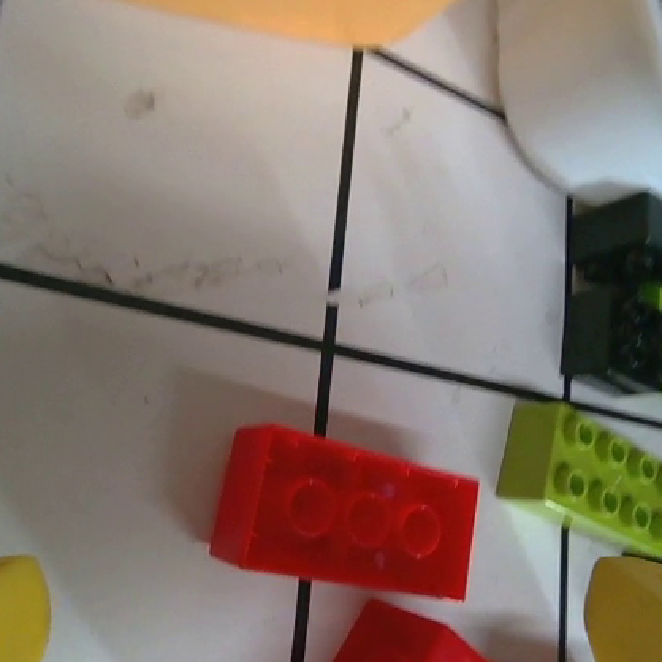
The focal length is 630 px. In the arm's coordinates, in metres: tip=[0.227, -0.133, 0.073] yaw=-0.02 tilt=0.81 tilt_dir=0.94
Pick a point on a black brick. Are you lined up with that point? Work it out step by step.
Black brick: at (624, 276)
Going straight down, the gripper lands at: (173, 544)
Error right in the image ≈ 0.154 m
Error up in the image ≈ 0.085 m
Image right, in the arm's axes = (cos(yaw), sin(yaw)) = (cos(-0.02), sin(-0.02)) = (1.000, -0.020)
Image up, in the arm's axes = (-sin(yaw), cos(yaw)) = (0.020, 1.000)
Move = error right · image right + error up · image up = 0.154 · (1.000, -0.020) + 0.085 · (0.020, 1.000) = (0.156, 0.082) m
New position = tip + move = (0.227, -0.133) + (0.156, 0.082) = (0.383, -0.051) m
Length of the move = √(0.156² + 0.082²) = 0.176 m
Lined up (within 0.02 m)? 0.176 ≥ 0.02, so no
